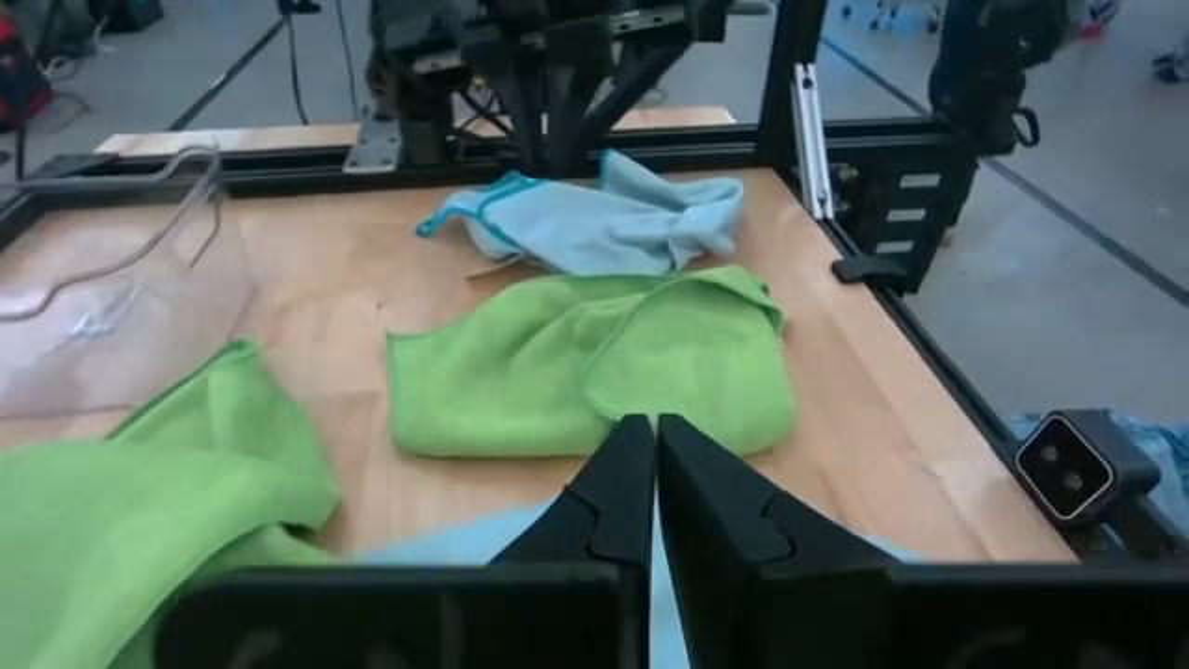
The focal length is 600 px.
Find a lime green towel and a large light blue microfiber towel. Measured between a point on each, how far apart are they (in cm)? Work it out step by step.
Lime green towel: at (567, 354), depth ~ 40.2 cm
Large light blue microfiber towel: at (634, 225), depth ~ 50.3 cm
Offset in the image plane ~ 11.6 cm
Depth offset = 50.3 - 40.2 = 10.1 cm
Total distance = sqrt(offset in the image plane**2 + depth offset**2) = sqrt(11.6**2 + 10.1**2) = 15.4 cm
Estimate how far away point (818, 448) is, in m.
0.359
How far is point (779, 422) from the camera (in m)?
0.345
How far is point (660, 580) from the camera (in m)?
0.277
